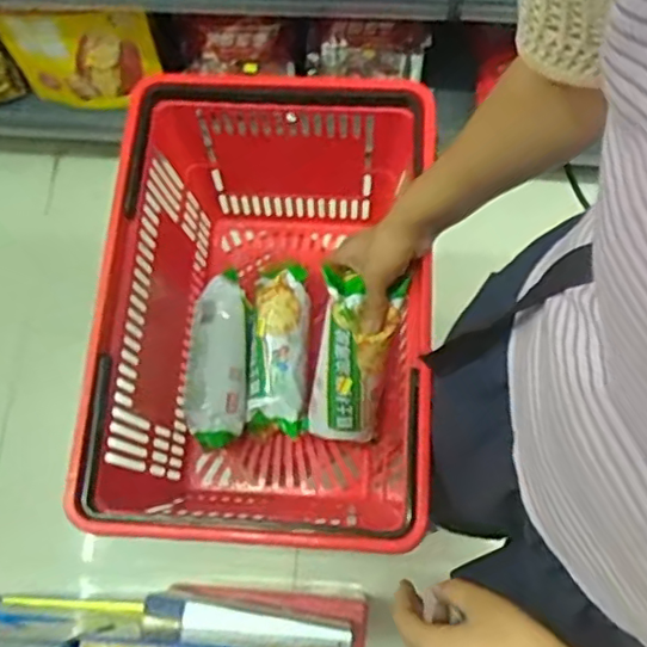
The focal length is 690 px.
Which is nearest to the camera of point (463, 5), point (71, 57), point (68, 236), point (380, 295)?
point (380, 295)

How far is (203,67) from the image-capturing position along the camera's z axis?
1251 millimetres

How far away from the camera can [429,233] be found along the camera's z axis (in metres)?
0.61

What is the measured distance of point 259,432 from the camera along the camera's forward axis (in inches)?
33.02

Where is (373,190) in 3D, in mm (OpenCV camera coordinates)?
(61, -165, 856)

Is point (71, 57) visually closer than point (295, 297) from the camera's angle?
No

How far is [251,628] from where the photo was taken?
2.851 ft

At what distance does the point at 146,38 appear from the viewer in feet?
3.92

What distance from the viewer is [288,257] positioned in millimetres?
913

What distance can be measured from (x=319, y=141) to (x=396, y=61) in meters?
0.52

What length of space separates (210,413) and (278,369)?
93 millimetres

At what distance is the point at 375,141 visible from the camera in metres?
0.78

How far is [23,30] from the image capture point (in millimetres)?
1145

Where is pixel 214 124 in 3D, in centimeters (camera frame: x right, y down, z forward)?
(-12.4, -22.6, 78.5)

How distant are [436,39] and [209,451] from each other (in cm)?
84.3

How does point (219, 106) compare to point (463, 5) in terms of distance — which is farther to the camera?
point (463, 5)

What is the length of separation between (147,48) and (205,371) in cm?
70.6

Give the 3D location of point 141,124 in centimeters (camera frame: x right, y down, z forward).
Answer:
(-18.2, -19.8, 69.0)

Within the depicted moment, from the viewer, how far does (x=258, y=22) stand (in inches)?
46.19

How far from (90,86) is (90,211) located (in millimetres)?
317

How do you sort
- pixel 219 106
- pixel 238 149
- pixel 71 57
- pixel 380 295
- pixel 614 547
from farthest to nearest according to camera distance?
pixel 71 57
pixel 238 149
pixel 219 106
pixel 380 295
pixel 614 547

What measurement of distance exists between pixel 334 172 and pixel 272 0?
1.244 ft

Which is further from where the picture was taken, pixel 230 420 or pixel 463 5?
pixel 463 5
